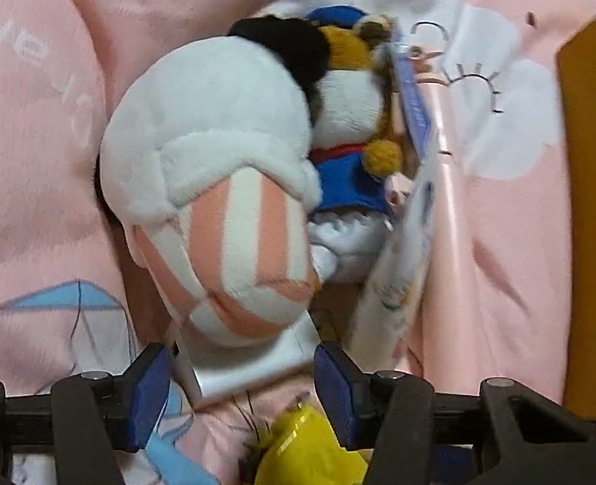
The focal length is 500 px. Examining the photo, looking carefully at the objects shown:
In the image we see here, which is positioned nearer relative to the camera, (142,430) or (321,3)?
(142,430)

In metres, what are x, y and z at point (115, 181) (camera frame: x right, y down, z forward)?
(-0.061, -0.021, 0.162)

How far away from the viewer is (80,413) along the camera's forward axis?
82 mm

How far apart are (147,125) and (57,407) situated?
4.04 inches

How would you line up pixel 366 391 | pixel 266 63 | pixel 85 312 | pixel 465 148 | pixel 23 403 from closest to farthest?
pixel 23 403, pixel 366 391, pixel 85 312, pixel 266 63, pixel 465 148

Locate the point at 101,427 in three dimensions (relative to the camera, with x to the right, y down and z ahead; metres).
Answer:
(-0.034, 0.032, 0.079)

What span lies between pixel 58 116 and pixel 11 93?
21 millimetres

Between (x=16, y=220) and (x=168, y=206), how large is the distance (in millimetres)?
47

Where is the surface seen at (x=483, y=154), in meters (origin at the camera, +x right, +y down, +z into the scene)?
(0.114, -0.053, 0.292)

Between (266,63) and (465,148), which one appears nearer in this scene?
(266,63)

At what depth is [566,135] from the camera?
0.315 m

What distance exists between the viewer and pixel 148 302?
179 mm

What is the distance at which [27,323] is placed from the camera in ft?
0.363

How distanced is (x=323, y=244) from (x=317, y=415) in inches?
2.79

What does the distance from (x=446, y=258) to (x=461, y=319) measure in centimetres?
3.0

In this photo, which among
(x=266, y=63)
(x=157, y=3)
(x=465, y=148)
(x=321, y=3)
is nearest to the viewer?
(x=266, y=63)

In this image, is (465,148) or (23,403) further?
(465,148)

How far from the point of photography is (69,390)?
90 millimetres

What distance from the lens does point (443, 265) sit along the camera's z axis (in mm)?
234

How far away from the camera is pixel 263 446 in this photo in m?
0.195

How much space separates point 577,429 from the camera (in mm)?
78

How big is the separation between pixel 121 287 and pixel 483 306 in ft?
0.622

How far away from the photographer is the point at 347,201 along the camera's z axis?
0.661 feet
